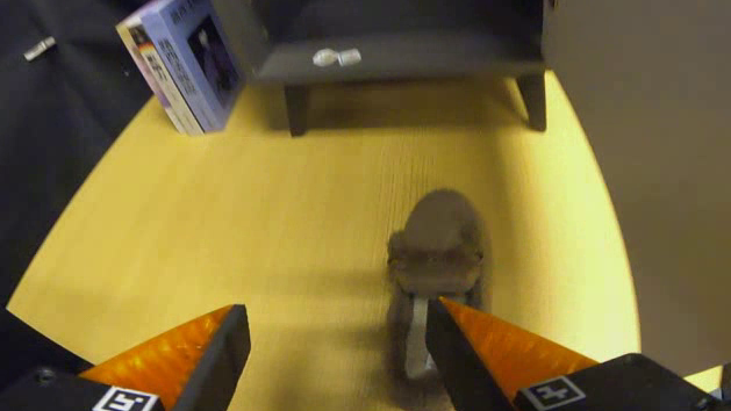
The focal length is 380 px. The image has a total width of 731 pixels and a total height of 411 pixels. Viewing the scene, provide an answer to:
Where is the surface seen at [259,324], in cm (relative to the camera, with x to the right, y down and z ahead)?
(-9.9, 13.8, 34.1)

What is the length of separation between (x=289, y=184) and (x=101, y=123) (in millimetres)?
715

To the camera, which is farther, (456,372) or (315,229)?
(315,229)

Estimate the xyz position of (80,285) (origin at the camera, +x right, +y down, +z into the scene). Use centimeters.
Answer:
(-38.6, 15.1, 40.0)

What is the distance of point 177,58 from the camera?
0.436 meters

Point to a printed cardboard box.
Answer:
[181, 56]

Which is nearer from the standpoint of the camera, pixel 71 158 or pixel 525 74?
pixel 525 74

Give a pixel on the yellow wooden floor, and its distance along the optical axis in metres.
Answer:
(234, 230), 0.426 metres

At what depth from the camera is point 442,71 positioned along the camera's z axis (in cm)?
39.7

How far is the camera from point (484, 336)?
11.8cm

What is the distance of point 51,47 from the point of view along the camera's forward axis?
1.912 ft

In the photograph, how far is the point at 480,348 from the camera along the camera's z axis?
0.360 ft

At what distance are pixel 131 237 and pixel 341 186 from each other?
11.94 inches

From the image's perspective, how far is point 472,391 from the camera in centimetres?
10.1

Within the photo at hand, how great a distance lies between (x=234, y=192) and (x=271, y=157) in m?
0.078

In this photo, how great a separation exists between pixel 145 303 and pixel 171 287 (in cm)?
4.3

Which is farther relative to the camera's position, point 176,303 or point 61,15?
point 61,15

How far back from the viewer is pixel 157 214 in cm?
46.8

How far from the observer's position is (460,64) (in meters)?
0.388
